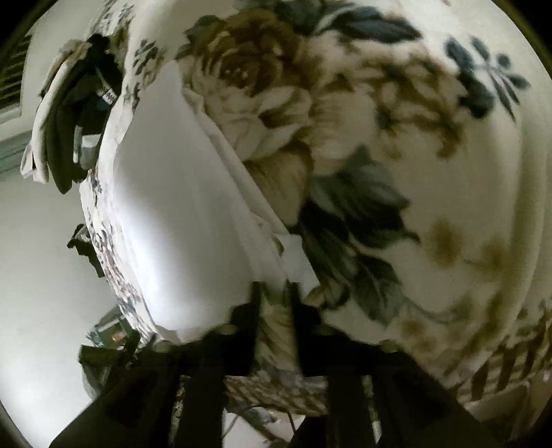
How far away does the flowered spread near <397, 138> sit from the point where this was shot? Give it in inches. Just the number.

4

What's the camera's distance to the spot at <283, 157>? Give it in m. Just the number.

0.14

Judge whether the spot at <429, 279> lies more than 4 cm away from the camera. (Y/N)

Y

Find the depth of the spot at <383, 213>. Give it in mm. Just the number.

114

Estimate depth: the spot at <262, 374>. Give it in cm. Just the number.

24

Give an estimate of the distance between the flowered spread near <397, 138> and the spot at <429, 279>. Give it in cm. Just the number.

9

